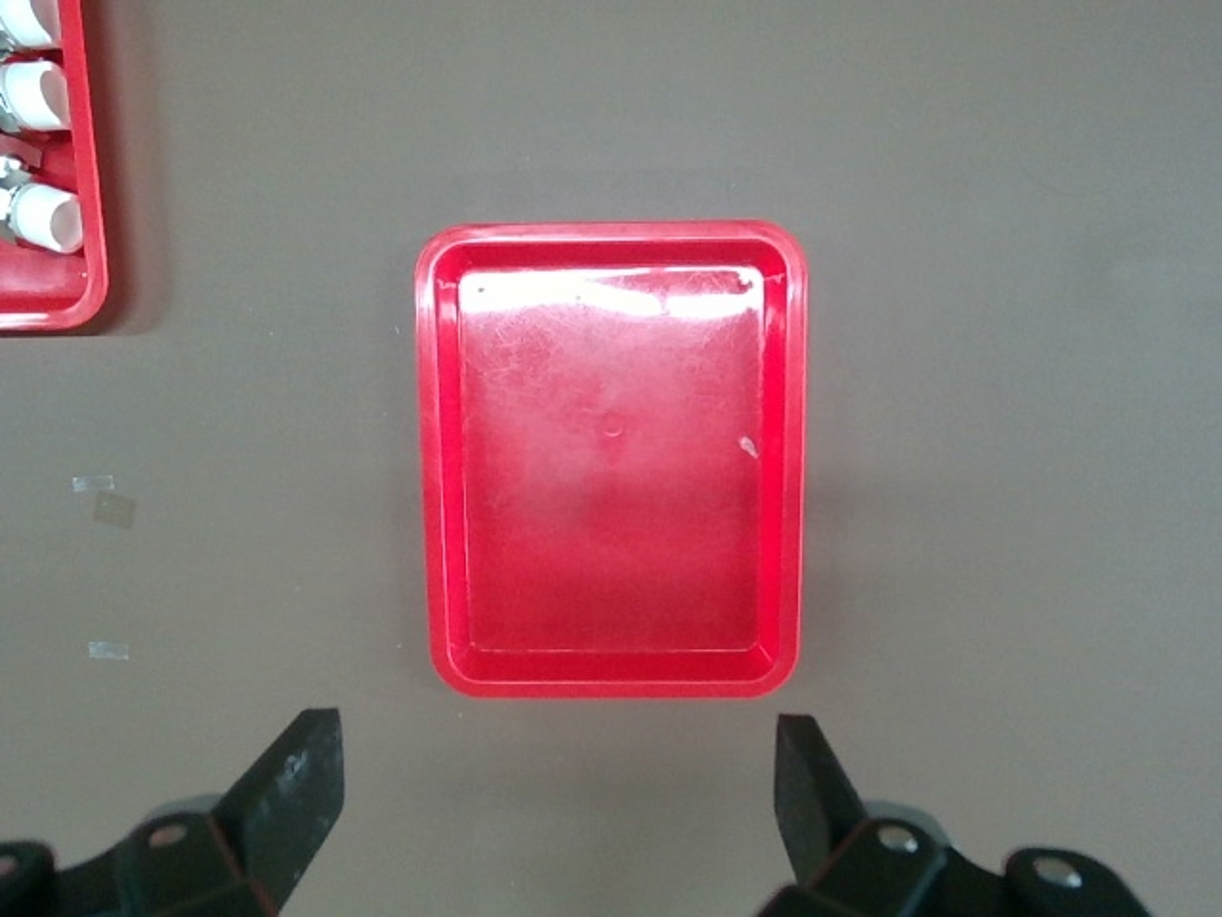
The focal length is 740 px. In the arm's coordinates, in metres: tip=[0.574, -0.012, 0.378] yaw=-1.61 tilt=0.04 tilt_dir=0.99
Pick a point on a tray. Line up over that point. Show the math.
Tray: pixel (611, 480)
Where the gripper would land: (613, 492)
Gap right in the image ~ -0.001 m
Gap up in the image ~ 0.009 m
Image right, in the arm's axes = (cos(yaw), sin(yaw)) = (cos(-1.61), sin(-1.61)) = (-0.039, -0.999)
Image up, in the arm's axes = (-sin(yaw), cos(yaw)) = (0.999, -0.039)
Move = gap right * image right + gap up * image up = -0.001 * (-0.039, -0.999) + 0.009 * (0.999, -0.039) = (0.009, 0.001) m
Goal = tip + move = (0.574, -0.012) + (0.009, 0.001) = (0.583, -0.011) m
Distance to move = sqrt(0.009**2 + 0.001**2) = 0.009 m
Lined up before the move (within 0.02 m)? 0.009 < 0.02, so yes
